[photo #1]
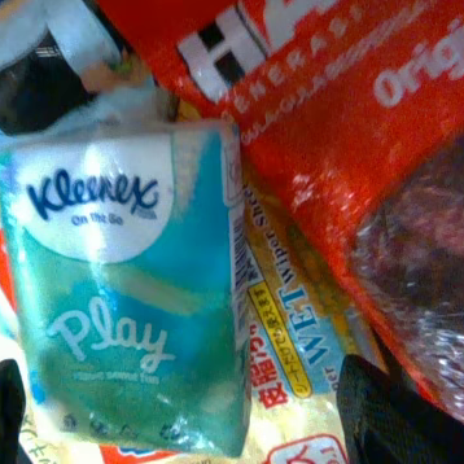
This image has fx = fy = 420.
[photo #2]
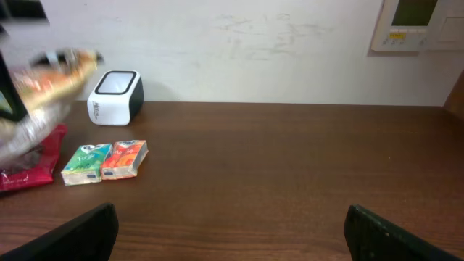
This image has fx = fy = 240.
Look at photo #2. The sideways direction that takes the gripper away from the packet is right.
